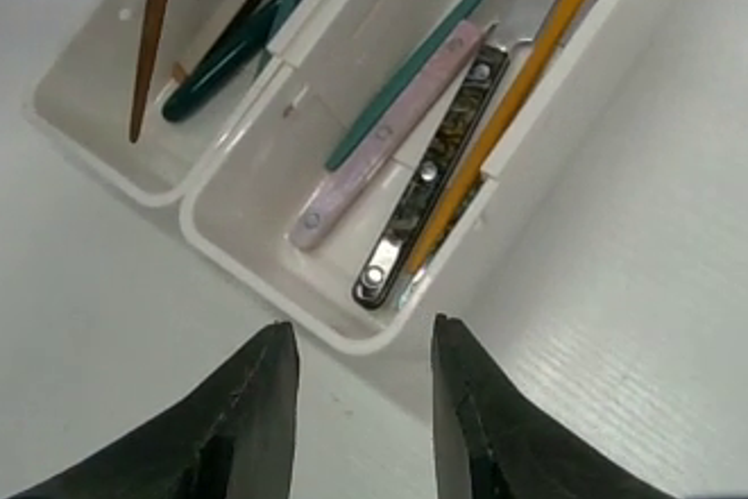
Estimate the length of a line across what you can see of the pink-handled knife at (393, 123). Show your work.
Physical size ≈ 11.5 cm
Edge pixels: (295, 243), (475, 24)
Size in pixels = √((475 − 295)² + (243 − 24)²) = 283 px
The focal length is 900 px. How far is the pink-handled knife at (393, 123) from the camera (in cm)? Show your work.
Depth = focal length × physical size ÷ size in pixels = 900 × 11.5 ÷ 283 = 36.6 cm
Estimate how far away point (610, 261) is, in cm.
32.6
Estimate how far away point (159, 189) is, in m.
0.369
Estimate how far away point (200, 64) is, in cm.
39.8
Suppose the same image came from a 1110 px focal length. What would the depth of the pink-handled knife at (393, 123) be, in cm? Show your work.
Depth = focal length × physical size ÷ size in pixels = 1110 × 11.5 ÷ 283 = 45.1 cm
